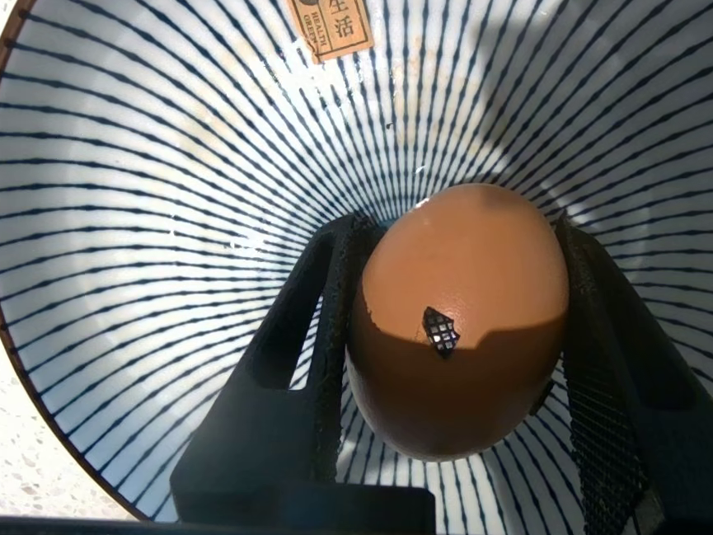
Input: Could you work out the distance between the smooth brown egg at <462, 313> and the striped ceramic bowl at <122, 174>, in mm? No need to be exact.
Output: 83
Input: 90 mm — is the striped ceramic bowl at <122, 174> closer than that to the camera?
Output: No
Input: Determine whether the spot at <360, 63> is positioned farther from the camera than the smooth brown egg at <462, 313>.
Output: Yes
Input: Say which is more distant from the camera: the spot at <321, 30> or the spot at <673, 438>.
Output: spot at <321, 30>
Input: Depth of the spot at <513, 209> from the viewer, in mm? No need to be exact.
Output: 93
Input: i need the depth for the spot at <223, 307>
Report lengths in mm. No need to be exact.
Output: 136
